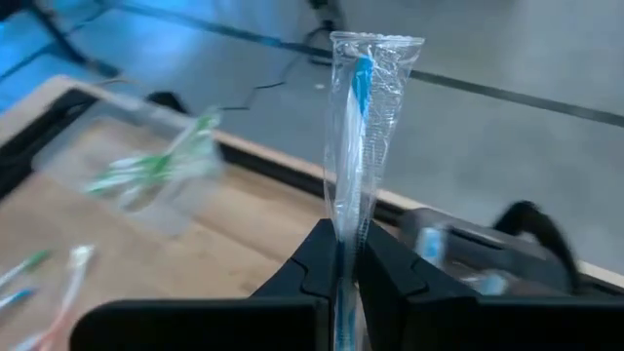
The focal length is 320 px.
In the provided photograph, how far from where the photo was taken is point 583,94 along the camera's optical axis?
62.74 inches

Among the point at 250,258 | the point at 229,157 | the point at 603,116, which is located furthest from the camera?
the point at 603,116

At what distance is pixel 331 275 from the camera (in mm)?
66

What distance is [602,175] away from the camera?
132.8 cm

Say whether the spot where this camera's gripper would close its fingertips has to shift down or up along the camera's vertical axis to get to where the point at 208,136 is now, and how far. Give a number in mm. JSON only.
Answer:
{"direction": "up", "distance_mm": 65}

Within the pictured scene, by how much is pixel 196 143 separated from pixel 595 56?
7.388 ft

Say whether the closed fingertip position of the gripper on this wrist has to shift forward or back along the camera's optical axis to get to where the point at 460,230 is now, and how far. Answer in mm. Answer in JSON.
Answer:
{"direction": "forward", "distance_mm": 181}

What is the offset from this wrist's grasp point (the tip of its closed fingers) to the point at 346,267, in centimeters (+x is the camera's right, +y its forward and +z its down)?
(-0.2, -1.7, 0.9)

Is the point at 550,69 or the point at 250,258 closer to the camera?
the point at 250,258

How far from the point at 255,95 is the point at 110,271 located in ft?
5.120

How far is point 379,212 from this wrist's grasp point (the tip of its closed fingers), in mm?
279

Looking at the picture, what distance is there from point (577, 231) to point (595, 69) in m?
1.038

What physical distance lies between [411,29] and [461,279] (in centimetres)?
204.7

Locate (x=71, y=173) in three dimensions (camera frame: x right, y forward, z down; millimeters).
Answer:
(-378, 477, -3)

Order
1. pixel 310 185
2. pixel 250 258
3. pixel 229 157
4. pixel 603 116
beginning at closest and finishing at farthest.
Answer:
pixel 250 258
pixel 310 185
pixel 229 157
pixel 603 116

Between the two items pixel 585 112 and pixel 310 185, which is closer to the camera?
pixel 310 185

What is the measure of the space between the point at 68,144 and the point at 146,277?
0.976 feet

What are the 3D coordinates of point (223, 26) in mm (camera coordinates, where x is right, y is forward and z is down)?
(-687, 2283, -1081)

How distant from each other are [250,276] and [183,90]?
184.8 centimetres

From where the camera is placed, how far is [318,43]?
2.015 metres

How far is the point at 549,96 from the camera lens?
160.7 cm

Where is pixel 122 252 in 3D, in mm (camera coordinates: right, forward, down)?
(-248, 395, 98)

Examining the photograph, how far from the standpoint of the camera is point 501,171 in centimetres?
138.8

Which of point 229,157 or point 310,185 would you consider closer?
point 310,185

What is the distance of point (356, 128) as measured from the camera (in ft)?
0.316

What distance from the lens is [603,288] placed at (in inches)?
12.11

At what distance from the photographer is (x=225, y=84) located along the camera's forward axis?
1912 millimetres
